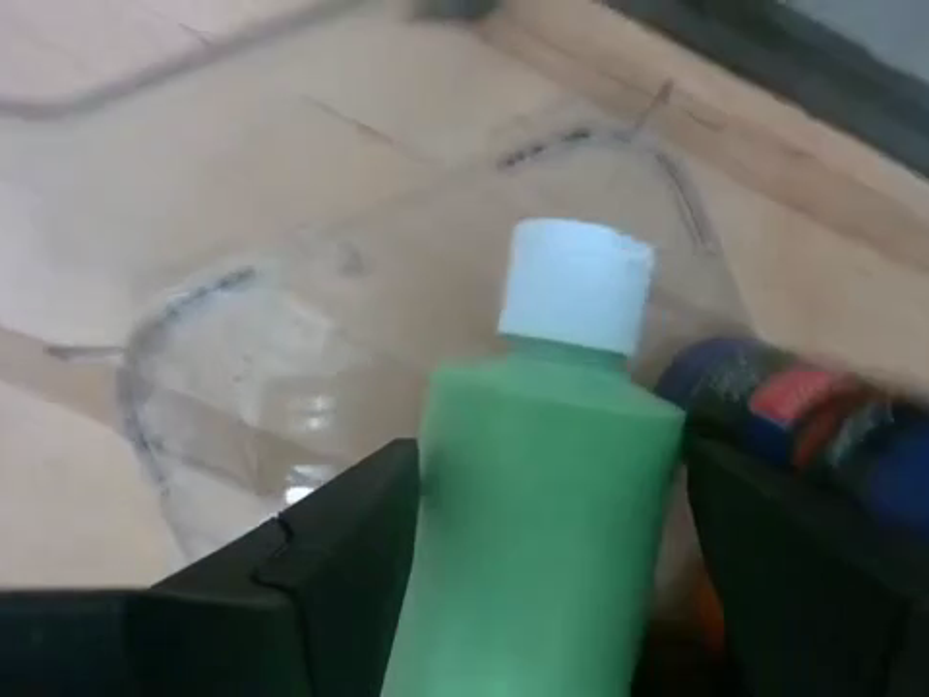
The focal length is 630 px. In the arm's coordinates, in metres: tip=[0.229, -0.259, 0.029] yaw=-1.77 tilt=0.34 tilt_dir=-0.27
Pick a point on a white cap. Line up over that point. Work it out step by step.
White cap: pixel (577, 287)
Spot straight below the gripper: (568, 464)
Error right in the picture: about 0.003 m
Error up in the picture: about 0.032 m
Picture right, in the arm's axes = (cos(yaw), sin(yaw)) = (cos(-1.77), sin(-1.77)) = (-0.198, -0.980)
Picture up, in the arm's axes = (-sin(yaw), cos(yaw)) = (0.980, -0.198)
Move = error right * picture right + error up * picture up = 0.003 * (-0.198, -0.980) + 0.032 * (0.980, -0.198) = (0.031, -0.009) m
New position = tip + move = (0.229, -0.259) + (0.031, -0.009) = (0.260, -0.268) m
Distance to move = sqrt(0.031^2 + (-0.009)^2) = 0.032 m
Lined up before the move (within 0.02 m)? 0.032 >= 0.02, so no
